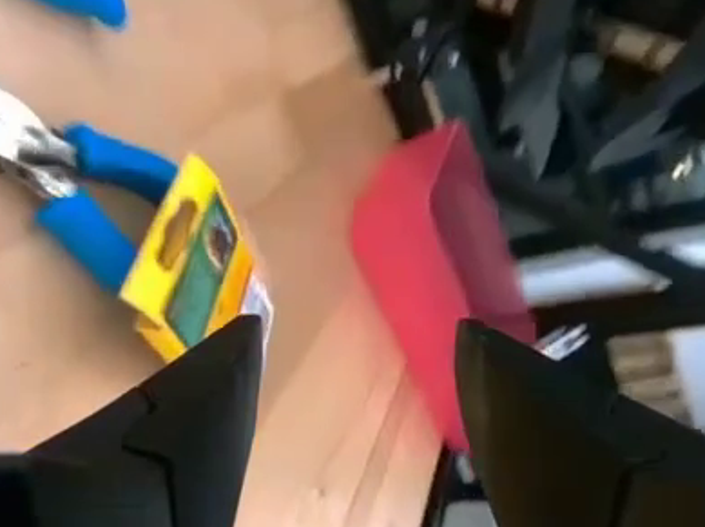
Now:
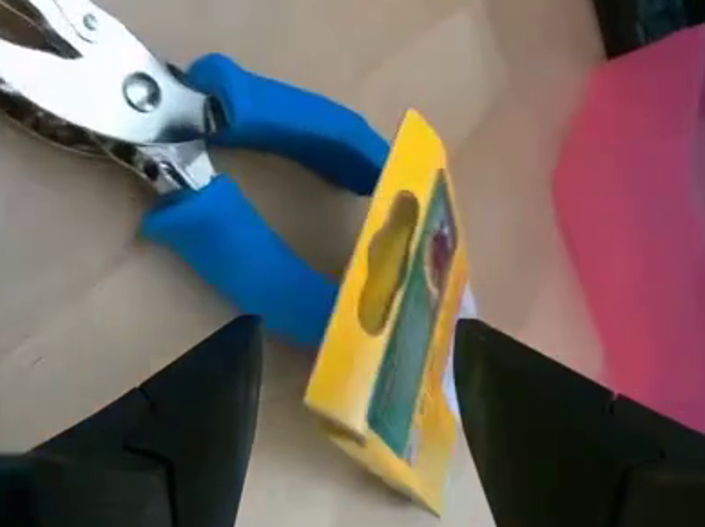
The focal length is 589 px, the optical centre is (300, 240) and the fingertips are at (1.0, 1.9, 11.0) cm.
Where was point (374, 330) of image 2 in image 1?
[165, 268]
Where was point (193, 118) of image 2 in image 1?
[65, 158]
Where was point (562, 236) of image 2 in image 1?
[360, 264]
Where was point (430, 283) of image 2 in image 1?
[212, 257]
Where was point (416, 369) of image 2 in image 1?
[205, 308]
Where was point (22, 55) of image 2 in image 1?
out of view
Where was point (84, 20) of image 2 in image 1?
[3, 102]
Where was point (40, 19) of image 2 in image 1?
out of view
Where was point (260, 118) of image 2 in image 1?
[106, 161]
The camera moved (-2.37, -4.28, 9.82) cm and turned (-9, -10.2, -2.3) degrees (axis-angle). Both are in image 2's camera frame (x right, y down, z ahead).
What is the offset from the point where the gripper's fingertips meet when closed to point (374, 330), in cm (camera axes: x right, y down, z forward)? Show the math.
In image 1: (165, 268)
Lens distortion: small
Without the rotation = (165, 268) rotated by (9, 10.2, 2.3) degrees = (273, 172)
Shift in y = 172 - 330 = -158 px
Pixels from centre = 172 - 240 = -68 px
Depth = (focal length × move down - pixels from centre × move ahead) / shift = (589 × (-4.28) - (-68) × 9.82) / (-158) = (-2520.92 - (-667.76)) / (-158) = -1853.16 / (-158) = 11.7 cm
Right of the camera = (x - centre x) × depth / focal length = (374 - 300) × 11.7 / 589 = 1.5 cm
Down from the camera = (y - centre y) × depth / focal length = (330 - 240) × 11.7 / 589 = 1.8 cm
From the fingertips = (right, down, depth) - fingertips = (1.5, 1.8, 11.7) - (1.0, 1.9, 11.0) = (0.5, -0.1, 0.7) cm
Between the fingers? maybe
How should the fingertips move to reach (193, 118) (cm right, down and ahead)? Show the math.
In image 1: (65, 158)
Lens distortion: small
Without the rotation = (65, 158) rotated by (9, 10.2, 2.3) degrees = (179, 60)
Shift in y = 60 - 118 = -58 px
Pixels from centre = 60 - 240 = -180 px
Depth = (focal length × move down - pixels from centre × move ahead) / shift = (589 × (-4.28) - (-180) × 9.82) / (-58) = (-2520.92 - (-1767.6)) / (-58) = -753.32 / (-58) = 13.0 cm
Right of the camera = (x - centre x) × depth / focal length = (193 - 300) × 13.0 / 589 = -2.4 cm
Down from the camera = (y - centre y) × depth / focal length = (118 - 240) × 13.0 / 589 = -2.7 cm
From the fingertips = (right, down, depth) - fingertips = (-2.4, -2.7, 13.0) - (1.0, 1.9, 11.0) = (-3.4, -4.6, 2.0) cm
Between the fingers? no
